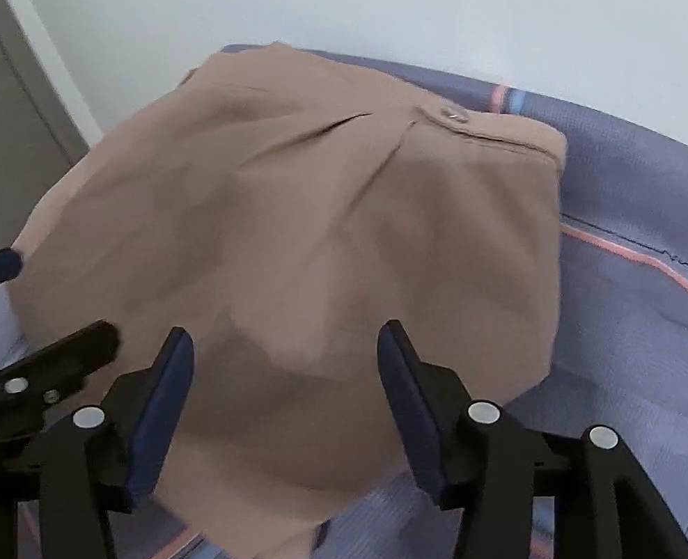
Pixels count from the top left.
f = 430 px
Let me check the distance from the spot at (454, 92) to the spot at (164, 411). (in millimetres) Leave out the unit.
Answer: 210
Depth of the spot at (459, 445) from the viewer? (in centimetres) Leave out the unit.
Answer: 7.5
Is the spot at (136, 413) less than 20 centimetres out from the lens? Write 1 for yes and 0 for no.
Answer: 1
